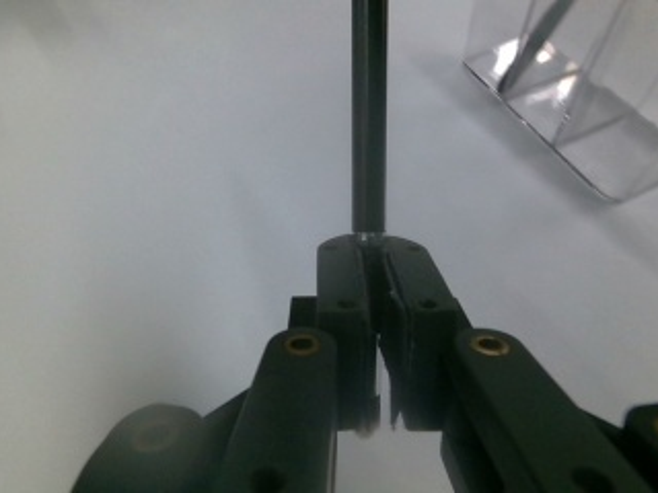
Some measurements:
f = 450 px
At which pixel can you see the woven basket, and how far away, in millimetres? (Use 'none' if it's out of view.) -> none
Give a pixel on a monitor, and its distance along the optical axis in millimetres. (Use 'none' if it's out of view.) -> none
